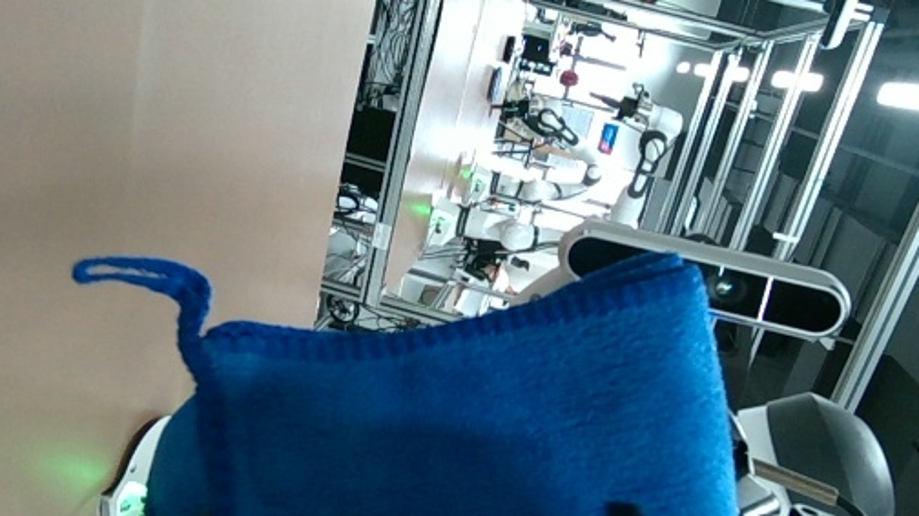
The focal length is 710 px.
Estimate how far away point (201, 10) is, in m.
0.816
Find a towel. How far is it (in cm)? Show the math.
Location: (403, 487)
Endpoints: (150, 488), (734, 482)
Span in pixels = √((734 − 150)² + (488 − 482)²) = 584 px
Physical span ≈ 13.4 cm
Depth = focal length × physical span ÷ span in pixels = 710 × 13.4 ÷ 584 = 16.3 cm
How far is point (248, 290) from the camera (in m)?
1.175
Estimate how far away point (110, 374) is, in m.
0.827
